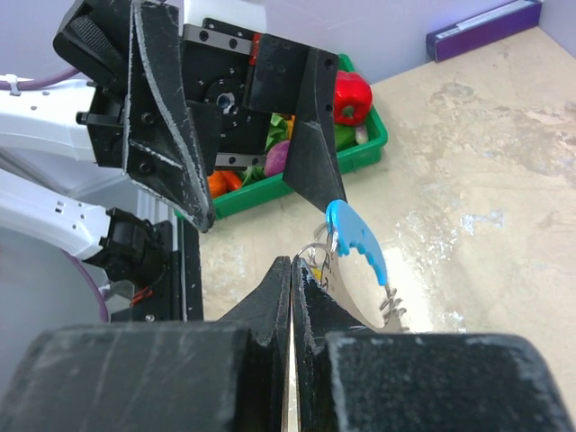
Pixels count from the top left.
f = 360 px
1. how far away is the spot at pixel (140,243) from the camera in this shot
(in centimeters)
approx. 52.3cm
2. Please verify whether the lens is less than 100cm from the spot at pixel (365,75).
yes
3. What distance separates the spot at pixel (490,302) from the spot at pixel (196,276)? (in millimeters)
approx. 438mm
